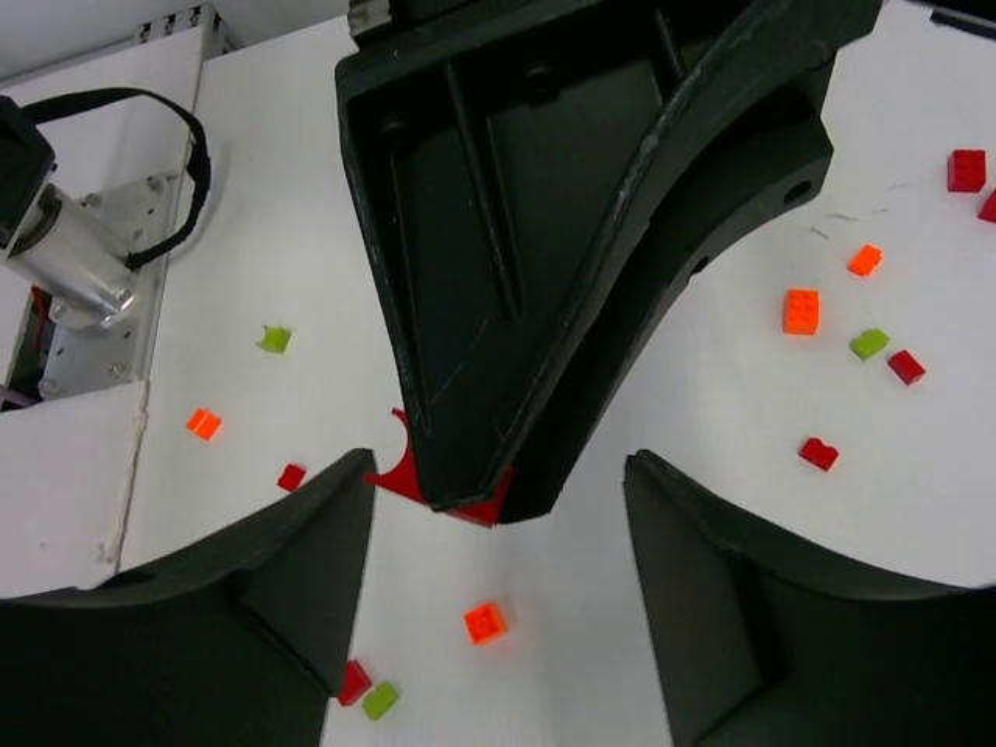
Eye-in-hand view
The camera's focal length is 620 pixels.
<question>After a horizontal flip of the picture, would the small red plastic brick @ (967, 164) sit further to the left or right than the orange lego @ (800, 302)?
Options: right | left</question>
<answer>left</answer>
<question>Suppose the small red plastic brick @ (967, 164) and the orange lego @ (800, 302) trade spots. Would the small red plastic brick @ (967, 164) then be the one farther right in the image?
Options: no | yes</question>
<answer>no</answer>
